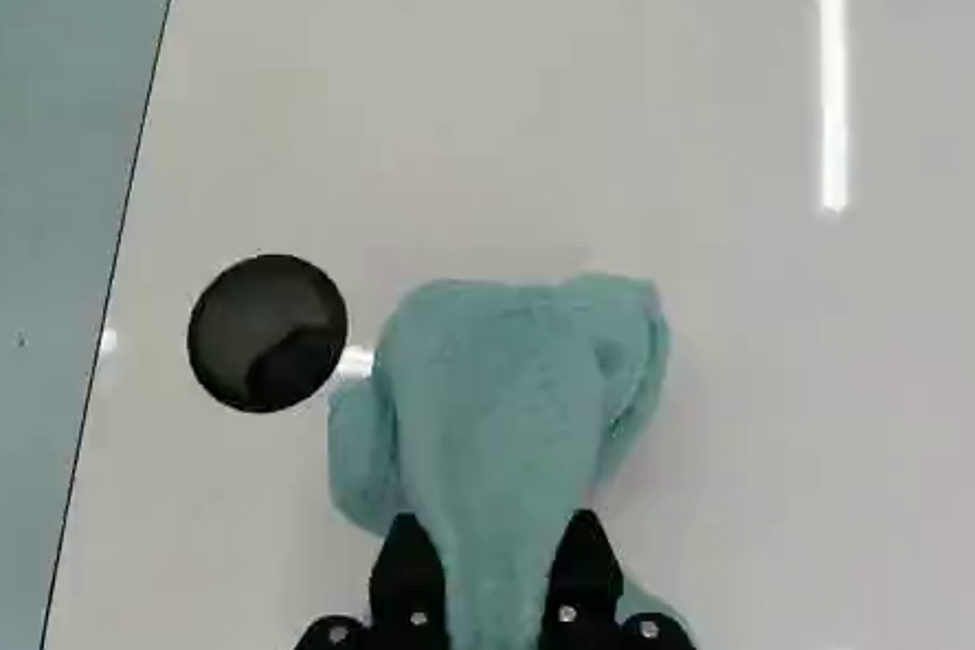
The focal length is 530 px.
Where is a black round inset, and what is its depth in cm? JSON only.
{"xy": [269, 334], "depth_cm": 28.5}
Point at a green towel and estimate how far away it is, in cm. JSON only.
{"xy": [506, 398], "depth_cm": 13.2}
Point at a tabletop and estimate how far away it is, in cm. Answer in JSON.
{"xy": [752, 141], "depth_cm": 28.7}
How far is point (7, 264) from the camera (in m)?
1.171
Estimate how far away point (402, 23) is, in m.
0.314
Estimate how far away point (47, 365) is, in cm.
111.7
